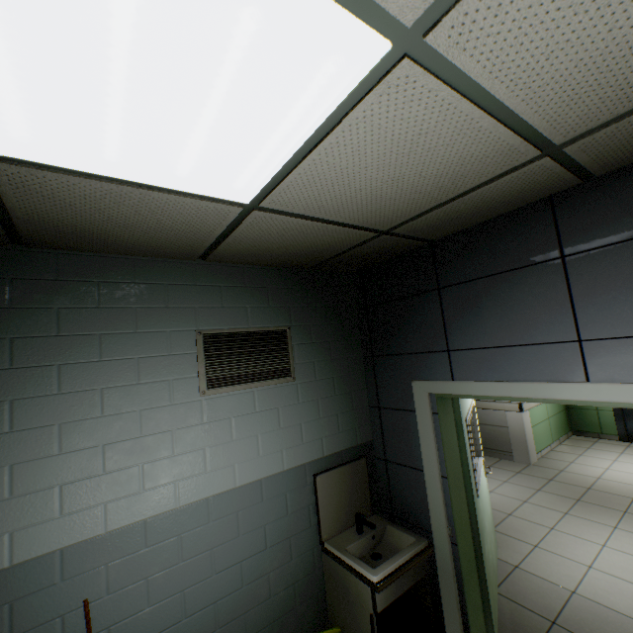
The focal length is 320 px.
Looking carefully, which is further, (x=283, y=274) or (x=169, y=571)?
(x=283, y=274)

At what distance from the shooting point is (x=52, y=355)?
71.8 inches

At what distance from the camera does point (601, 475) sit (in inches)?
207

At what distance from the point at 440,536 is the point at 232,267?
270 centimetres

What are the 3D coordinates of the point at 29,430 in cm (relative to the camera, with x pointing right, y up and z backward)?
(-156, -62, -172)

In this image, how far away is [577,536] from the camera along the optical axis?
3797 mm

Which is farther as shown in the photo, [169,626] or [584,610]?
[584,610]

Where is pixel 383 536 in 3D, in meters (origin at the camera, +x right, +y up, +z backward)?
(0.57, -1.87, -2.69)

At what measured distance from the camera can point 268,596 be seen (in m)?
2.31

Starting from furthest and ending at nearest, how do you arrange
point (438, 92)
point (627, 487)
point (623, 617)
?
point (627, 487) > point (623, 617) > point (438, 92)

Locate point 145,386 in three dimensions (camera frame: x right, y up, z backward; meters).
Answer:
(-1.11, -0.46, -2.07)

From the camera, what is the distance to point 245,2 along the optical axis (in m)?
0.69

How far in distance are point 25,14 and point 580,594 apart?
5050 millimetres

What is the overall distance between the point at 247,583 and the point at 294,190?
2625 millimetres

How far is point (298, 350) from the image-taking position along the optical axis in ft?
9.11

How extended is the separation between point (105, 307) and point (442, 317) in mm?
2369

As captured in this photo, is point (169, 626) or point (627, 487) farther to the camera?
point (627, 487)

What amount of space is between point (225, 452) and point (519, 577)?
339 centimetres

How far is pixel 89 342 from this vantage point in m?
1.93

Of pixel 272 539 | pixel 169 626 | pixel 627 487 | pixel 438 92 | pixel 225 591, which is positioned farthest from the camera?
pixel 627 487

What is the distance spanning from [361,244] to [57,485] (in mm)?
2419

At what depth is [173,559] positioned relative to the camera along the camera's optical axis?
201 centimetres

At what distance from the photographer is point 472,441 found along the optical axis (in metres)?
3.67
